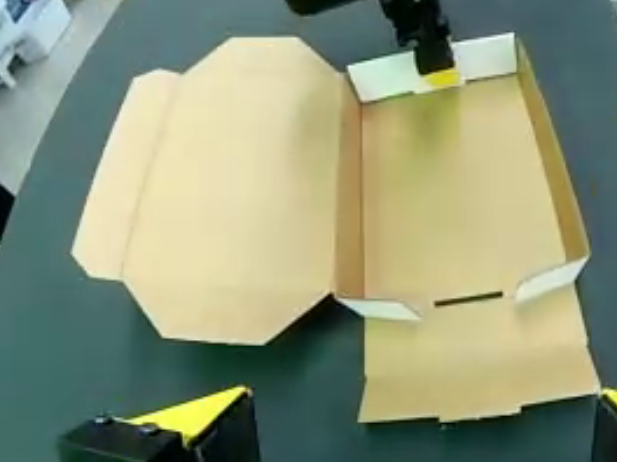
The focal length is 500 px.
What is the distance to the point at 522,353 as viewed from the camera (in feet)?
0.88

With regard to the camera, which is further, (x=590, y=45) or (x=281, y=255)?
(x=590, y=45)

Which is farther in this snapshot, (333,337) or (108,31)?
(108,31)

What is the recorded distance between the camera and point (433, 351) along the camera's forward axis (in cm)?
29.0

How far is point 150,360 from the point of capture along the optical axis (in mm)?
362

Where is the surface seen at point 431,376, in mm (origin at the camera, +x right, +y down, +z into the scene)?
(71, 88, 280)

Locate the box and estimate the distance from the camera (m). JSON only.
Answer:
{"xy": [459, 173], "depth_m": 0.343}

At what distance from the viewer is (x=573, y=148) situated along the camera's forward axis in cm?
32.1

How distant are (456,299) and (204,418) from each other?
0.760 ft

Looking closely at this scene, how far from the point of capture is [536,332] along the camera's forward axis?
0.887 feet

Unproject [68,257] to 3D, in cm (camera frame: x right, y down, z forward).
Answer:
(-24.2, 2.7, 45.2)

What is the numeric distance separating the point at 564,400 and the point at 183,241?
0.25 metres

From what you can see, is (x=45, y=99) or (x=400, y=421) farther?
(x=45, y=99)

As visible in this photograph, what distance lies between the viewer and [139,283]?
0.957ft

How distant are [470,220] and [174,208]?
0.20 metres

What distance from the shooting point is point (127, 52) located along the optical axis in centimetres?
60.9

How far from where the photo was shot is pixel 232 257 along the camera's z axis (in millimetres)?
298

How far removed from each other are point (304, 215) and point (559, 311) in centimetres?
17.0
